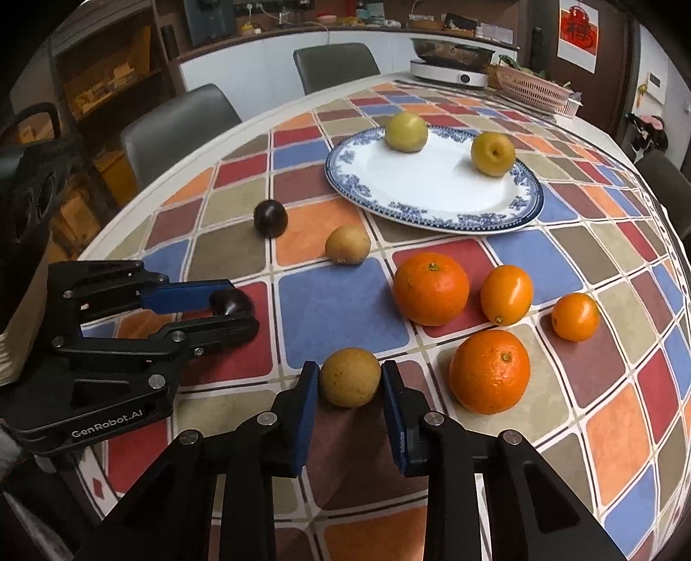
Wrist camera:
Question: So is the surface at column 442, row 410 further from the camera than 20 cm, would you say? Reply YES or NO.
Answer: NO

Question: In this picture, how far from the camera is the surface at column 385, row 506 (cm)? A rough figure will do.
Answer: About 9 cm

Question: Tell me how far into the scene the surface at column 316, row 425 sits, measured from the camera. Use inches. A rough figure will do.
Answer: About 5 in

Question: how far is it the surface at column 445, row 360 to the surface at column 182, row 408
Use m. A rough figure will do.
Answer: About 0.15 m

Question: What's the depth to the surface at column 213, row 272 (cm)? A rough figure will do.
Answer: About 18 cm

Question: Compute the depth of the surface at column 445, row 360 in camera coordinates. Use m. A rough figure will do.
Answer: About 0.13 m

